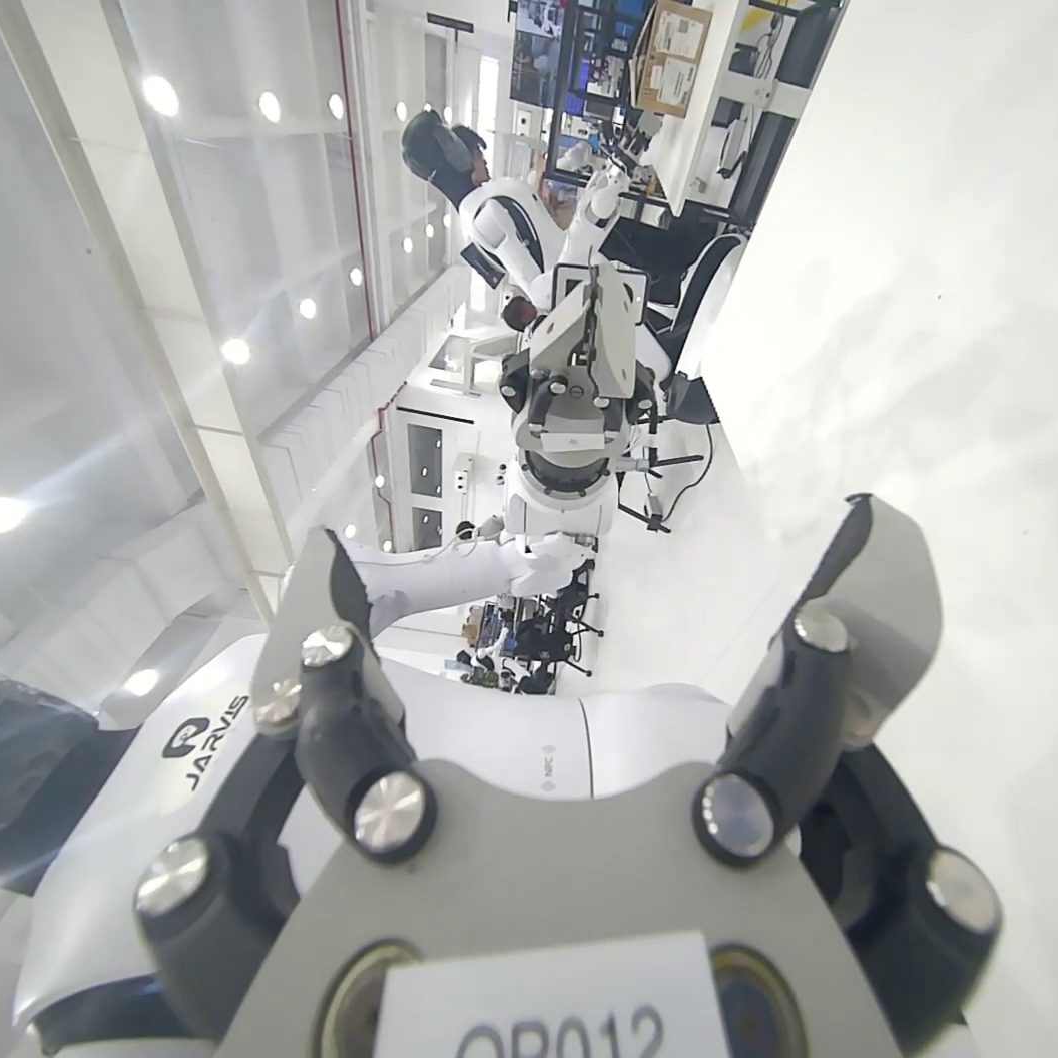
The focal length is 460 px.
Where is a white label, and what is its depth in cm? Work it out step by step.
Pixel: (640, 997)
Opposite edges: (383, 994), (715, 994)
Apparent size = 715 - 383 = 332 px
Physical size: about 3.4 cm
Depth = focal length * physical size / apparent size = 460 * 3.4 / 332 = 4.7 cm
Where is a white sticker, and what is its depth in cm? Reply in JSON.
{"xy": [680, 34], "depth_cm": 124.7}
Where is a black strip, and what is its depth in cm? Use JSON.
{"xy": [128, 1008], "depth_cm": 27.2}
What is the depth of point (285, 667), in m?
0.084
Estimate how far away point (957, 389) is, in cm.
22.8
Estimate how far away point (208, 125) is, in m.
3.212
